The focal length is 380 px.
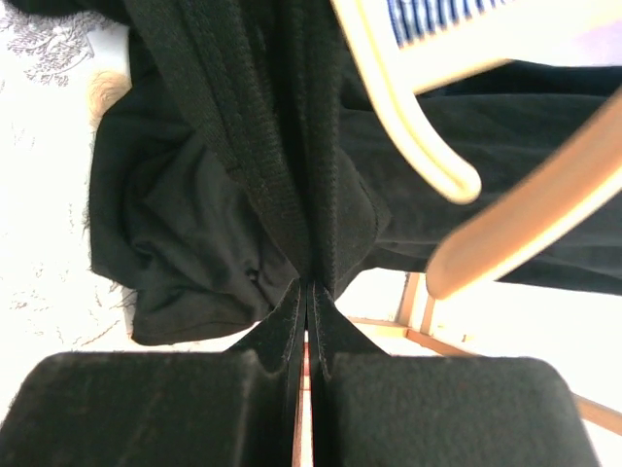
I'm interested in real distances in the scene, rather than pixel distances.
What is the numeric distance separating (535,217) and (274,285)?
22.4 cm

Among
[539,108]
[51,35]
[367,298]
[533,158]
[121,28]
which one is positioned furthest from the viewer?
[367,298]

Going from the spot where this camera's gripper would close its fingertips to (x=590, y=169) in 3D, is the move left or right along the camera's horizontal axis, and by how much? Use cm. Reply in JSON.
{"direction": "right", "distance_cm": 6.1}

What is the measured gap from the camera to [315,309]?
107 mm

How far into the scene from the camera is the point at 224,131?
107mm

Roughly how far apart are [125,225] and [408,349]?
31.5 cm

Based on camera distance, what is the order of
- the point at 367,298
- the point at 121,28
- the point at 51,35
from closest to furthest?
the point at 51,35 < the point at 121,28 < the point at 367,298

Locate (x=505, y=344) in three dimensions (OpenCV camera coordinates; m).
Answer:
(0.316, 0.174, 0.616)

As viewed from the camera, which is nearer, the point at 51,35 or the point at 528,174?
the point at 528,174

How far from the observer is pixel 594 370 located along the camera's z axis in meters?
0.574

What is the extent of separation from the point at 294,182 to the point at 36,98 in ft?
0.664

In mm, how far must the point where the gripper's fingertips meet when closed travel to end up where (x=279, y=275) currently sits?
140

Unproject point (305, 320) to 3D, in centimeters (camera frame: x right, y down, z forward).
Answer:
(-0.1, 2.2, 10.1)

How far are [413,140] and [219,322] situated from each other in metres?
0.223

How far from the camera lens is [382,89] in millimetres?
85

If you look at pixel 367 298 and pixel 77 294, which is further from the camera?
pixel 367 298

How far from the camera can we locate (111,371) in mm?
33

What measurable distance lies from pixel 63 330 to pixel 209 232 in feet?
0.374

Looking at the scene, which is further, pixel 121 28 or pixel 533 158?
pixel 121 28

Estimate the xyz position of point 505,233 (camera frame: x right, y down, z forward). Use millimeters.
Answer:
(49, -1, 96)

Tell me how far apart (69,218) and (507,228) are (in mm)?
249

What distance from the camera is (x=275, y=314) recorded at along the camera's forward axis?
10.3 cm

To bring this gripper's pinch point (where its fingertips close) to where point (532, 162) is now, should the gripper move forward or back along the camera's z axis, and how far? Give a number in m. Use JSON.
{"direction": "forward", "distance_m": 0.020}

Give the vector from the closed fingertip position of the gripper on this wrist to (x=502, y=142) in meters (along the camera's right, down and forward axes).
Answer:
(0.096, -0.066, 0.039)

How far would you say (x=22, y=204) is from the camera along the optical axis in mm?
225

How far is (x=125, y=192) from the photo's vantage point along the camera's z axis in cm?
24.3

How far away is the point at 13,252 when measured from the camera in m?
0.225
